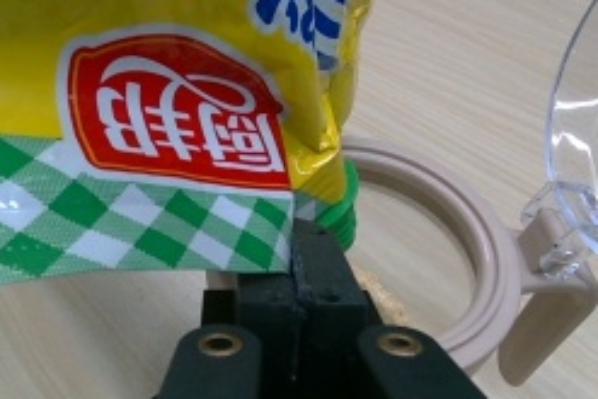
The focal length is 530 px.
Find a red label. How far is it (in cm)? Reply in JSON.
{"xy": [204, 97], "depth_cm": 10.7}
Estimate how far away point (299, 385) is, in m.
0.08
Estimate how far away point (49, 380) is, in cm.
20.1
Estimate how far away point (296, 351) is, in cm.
8.2
